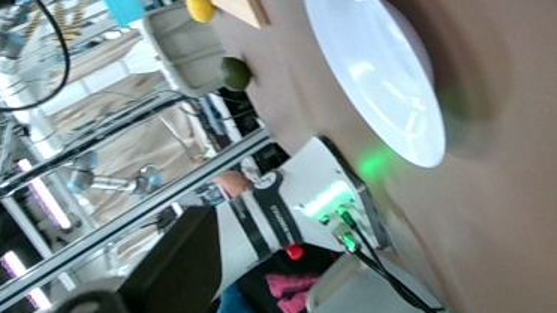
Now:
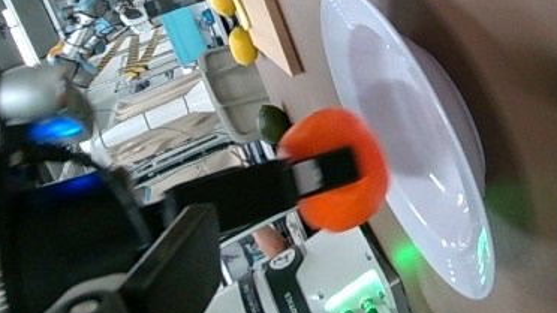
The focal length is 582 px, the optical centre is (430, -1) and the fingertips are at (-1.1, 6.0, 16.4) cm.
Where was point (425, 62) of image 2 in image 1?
[390, 9]
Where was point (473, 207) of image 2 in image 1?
[428, 105]
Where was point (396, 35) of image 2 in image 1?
out of view
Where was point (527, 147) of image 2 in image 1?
[462, 59]
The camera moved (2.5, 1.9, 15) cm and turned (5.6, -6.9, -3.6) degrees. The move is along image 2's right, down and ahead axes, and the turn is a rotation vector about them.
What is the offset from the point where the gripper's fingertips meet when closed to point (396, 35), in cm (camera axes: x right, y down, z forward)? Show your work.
In image 1: out of view, so can't triangulate
Depth by eye ≈ 30.6 cm
Right of the camera = (x − centre x) × depth / focal length = (396 − 430) × 30.6 / 582 = -1.8 cm
Down from the camera = (y − centre y) × depth / focal length = (35 − (-1)) × 30.6 / 582 = 1.9 cm
From the fingertips = (right, down, depth) − fingertips = (-1.8, 1.9, 30.6) − (-1.1, 6.0, 16.4) = (-0.7, -4.1, 14.2) cm
Would the fingertips close on that exact spot? no
